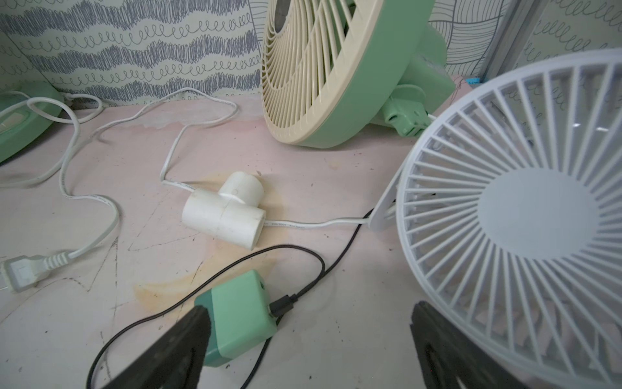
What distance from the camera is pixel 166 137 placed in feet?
1.08

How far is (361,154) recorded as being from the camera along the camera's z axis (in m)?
0.27

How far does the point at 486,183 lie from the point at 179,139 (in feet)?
1.15

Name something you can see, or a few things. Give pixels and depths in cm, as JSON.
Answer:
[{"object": "ribbed white fan grille", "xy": [521, 218], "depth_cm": 10.2}, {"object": "matte mint-green adapter", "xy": [235, 320], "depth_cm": 13.7}]

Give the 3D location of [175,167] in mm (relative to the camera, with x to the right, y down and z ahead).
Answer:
(-171, -29, 283)

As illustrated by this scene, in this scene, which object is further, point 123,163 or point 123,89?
point 123,89

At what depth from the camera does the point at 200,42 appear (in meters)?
0.38

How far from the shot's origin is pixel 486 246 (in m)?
0.11

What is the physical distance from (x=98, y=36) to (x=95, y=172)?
24.2 cm

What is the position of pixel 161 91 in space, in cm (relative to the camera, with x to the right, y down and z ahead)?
(-29.1, -18.5, 43.3)

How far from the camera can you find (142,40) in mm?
372

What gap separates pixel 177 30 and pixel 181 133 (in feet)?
0.58

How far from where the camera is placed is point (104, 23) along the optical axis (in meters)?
0.35

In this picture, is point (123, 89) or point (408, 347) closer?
point (408, 347)

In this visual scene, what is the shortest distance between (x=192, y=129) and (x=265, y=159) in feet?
0.48

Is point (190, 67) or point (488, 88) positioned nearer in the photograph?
point (488, 88)

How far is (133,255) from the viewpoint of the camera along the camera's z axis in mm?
209

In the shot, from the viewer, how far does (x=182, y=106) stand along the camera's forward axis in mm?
387
